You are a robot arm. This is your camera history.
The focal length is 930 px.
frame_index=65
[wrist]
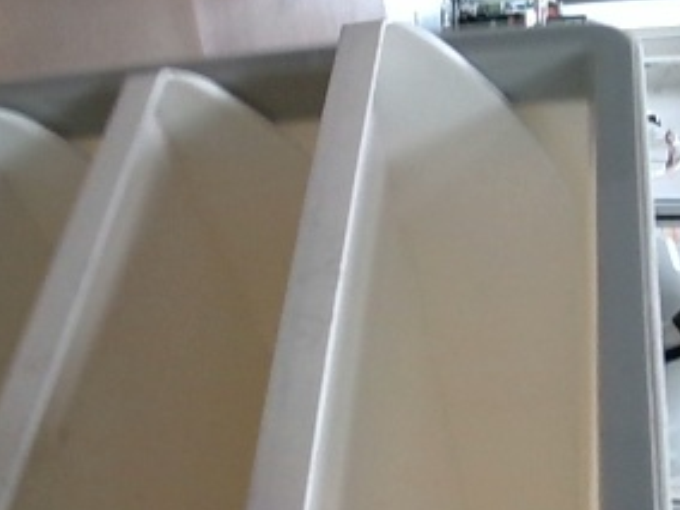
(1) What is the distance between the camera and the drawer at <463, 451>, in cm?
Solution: 29.2
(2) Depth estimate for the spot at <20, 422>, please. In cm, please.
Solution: 20.3
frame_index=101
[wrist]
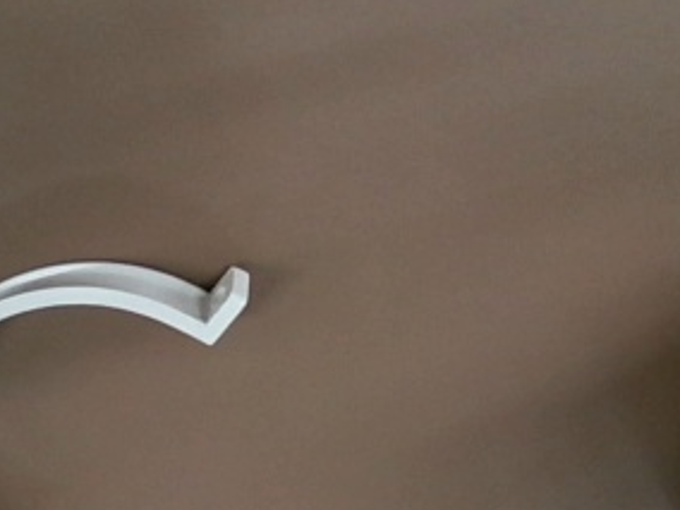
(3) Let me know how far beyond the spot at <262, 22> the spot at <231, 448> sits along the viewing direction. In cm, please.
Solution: 6.7
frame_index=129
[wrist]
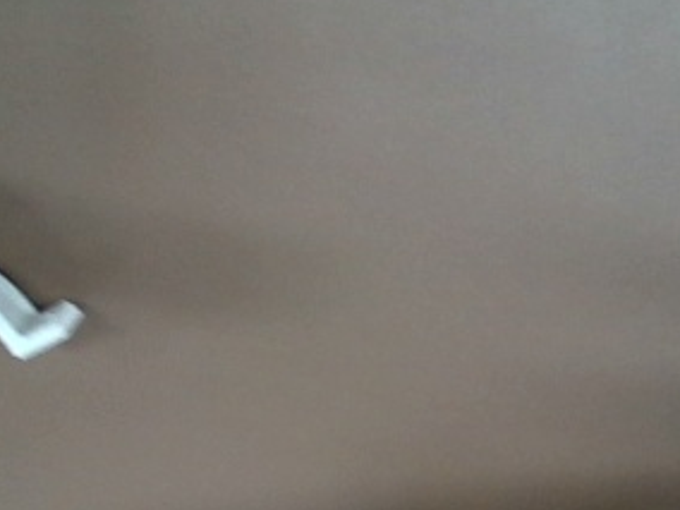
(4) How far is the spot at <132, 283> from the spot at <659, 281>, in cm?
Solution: 23.4
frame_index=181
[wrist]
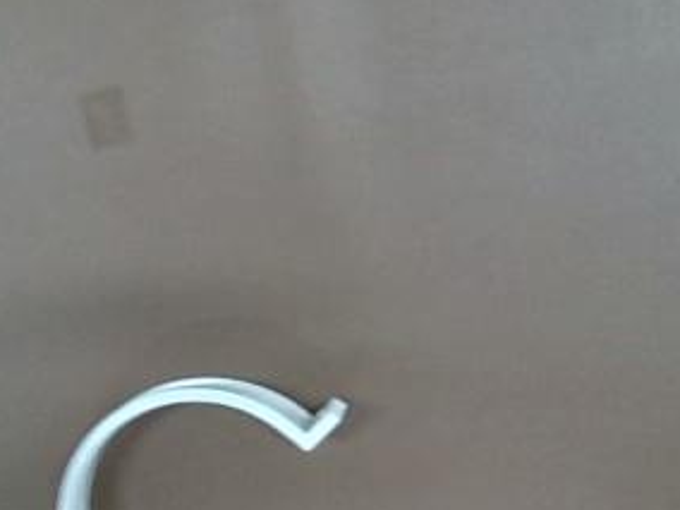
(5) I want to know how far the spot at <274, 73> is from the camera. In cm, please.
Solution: 47.4
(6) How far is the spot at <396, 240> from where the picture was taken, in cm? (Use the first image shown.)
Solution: 25.6
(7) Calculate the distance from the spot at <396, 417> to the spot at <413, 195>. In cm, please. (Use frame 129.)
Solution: 10.7
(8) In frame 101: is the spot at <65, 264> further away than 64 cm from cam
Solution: Nope.
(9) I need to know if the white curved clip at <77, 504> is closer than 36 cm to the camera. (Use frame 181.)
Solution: Nope.
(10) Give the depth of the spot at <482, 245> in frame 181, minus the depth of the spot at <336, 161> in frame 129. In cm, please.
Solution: 8.3
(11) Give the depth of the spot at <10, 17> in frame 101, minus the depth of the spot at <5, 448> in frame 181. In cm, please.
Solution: -17.6
